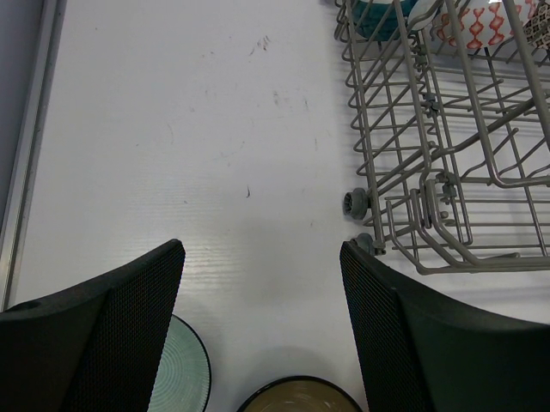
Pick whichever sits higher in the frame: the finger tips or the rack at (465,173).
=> The rack at (465,173)
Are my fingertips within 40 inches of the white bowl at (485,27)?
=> Yep
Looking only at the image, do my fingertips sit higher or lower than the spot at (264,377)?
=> Higher
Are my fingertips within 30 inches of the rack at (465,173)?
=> Yep
